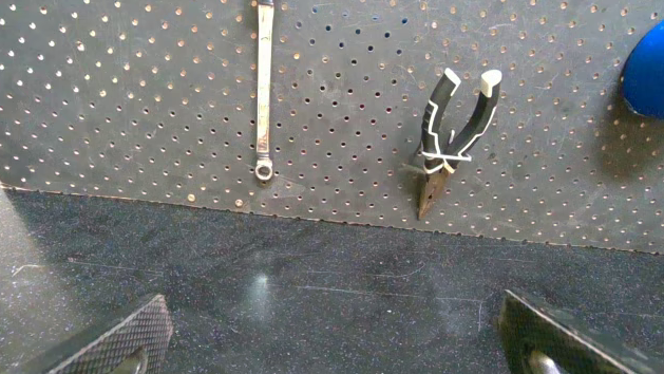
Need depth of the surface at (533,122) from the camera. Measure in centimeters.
33 cm
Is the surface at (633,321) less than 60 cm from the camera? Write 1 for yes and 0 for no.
1
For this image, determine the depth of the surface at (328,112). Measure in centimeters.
33 cm
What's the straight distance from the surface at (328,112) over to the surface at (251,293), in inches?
7 in
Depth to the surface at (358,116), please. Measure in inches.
13 in
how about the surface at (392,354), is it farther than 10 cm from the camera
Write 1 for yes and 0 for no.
1
